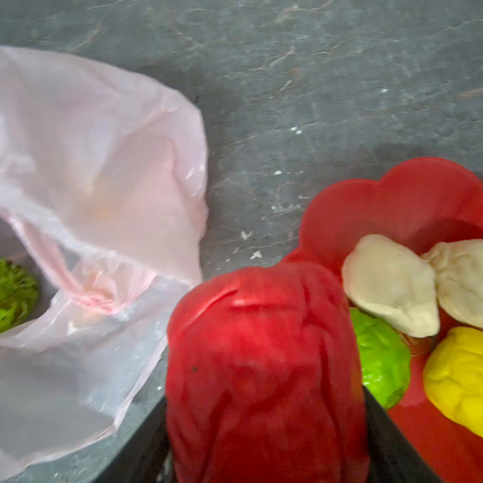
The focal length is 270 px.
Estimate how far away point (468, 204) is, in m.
0.238
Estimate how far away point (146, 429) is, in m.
0.071
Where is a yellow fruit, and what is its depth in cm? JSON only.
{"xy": [477, 374], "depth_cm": 18.7}
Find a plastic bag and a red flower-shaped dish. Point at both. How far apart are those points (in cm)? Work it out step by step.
Plastic bag: at (56, 136), depth ≈ 18.2 cm
Red flower-shaped dish: at (429, 203), depth ≈ 25.1 cm
Offset in the image plane ≈ 29.3 cm
Depth offset = 25.1 − 18.2 = 6.9 cm
Straight-line distance = √(offset in the image plane² + depth offset²) = √(29.3² + 6.9²) = 30.1 cm
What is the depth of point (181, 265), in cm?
20.1
